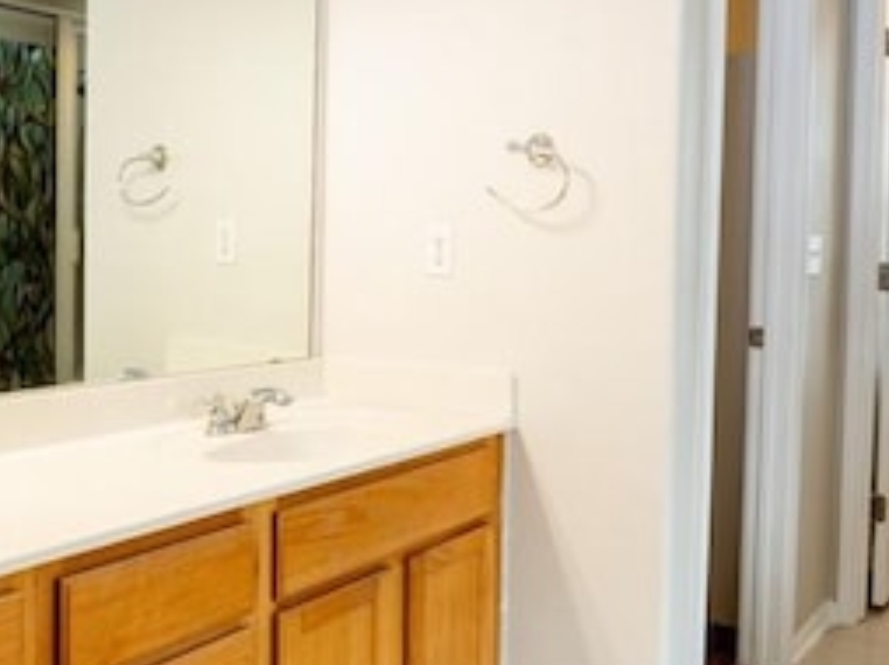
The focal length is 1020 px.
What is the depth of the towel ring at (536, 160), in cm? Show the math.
Opposite edges: (550, 134), (516, 213)
Physical span: about 18.7 cm
Span in the image = sqrt((550 - 516)^2 + (213 - 134)^2) = 86 px
Depth = focal length * physical span / span in the image = 1020 * 18.7 / 86 = 221.8 cm
